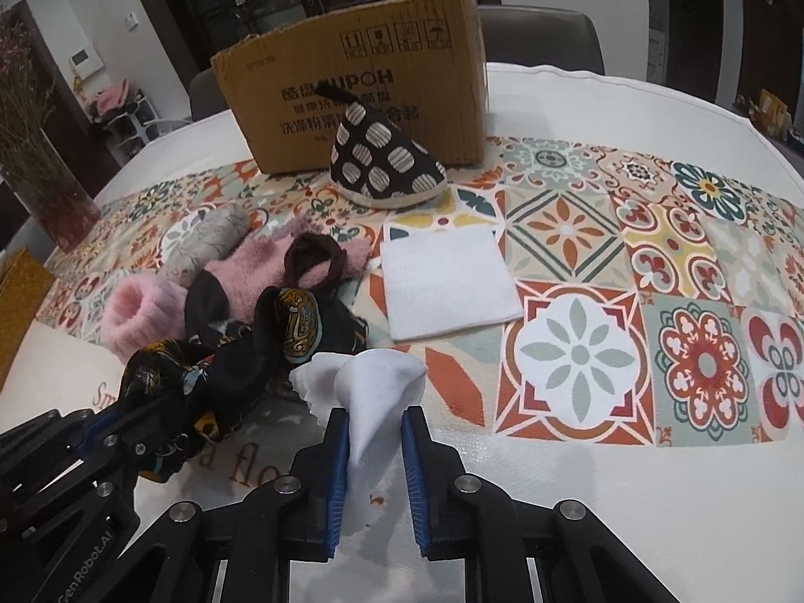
The gripper's maximum opening is 2 in. Is the folded white towel seen at (444, 281) too wide to go between the fingers?
A: No
B: Yes
B
Considering only the image's vertical axis, to reach the white zigzag-edged cloth seen at (370, 389), which way does the folded white towel seen at (444, 281) need to move?
A: down
B: up
A
Moving the folded white towel seen at (444, 281) so it sits at the white zigzag-edged cloth seen at (370, 389): farther from the camera, or closer to the camera?
A: farther
B: closer
B
